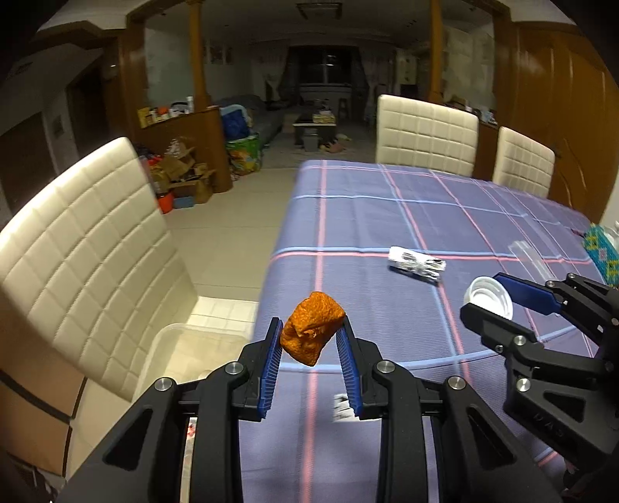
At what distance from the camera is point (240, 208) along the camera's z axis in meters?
1.955

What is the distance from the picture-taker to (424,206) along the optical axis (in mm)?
428

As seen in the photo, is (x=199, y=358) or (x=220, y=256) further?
(x=220, y=256)

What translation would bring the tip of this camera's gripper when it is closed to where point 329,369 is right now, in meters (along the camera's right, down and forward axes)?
(0.019, 0.065, 0.075)

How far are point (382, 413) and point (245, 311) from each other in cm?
60.7

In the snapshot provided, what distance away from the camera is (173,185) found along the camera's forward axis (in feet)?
6.154

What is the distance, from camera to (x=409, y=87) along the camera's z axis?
2.981m

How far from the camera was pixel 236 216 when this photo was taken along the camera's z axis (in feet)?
6.087

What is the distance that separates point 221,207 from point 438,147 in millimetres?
1801

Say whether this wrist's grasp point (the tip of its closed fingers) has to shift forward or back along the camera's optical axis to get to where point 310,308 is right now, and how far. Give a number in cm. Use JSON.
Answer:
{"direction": "back", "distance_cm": 3.4}

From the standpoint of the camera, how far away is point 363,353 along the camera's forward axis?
0.287 ft

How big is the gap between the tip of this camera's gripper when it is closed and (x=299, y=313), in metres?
0.038

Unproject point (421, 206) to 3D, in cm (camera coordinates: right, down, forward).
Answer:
(22.2, -11.1, 42.6)

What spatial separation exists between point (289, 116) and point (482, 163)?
3763 millimetres

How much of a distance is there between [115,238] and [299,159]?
2.811m

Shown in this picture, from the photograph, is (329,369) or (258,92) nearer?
(329,369)

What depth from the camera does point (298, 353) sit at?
9.7cm

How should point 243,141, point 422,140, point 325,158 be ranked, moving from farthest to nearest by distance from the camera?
point 325,158 > point 243,141 > point 422,140

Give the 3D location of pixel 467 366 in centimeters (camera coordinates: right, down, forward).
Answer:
(16.6, 10.9, 19.2)

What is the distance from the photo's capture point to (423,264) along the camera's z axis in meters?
0.273

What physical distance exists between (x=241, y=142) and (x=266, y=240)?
1.374 metres

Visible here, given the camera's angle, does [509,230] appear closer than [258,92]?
Yes

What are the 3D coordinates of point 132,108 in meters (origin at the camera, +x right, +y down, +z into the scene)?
(-1.744, -1.517, 1.473)

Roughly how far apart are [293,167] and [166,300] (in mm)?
2431

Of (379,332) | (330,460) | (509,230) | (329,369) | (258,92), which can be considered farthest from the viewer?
(258,92)

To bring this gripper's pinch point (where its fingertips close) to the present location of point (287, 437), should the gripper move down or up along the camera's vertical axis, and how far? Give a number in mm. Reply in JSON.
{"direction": "down", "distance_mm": 111}

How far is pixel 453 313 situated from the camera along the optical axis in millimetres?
244
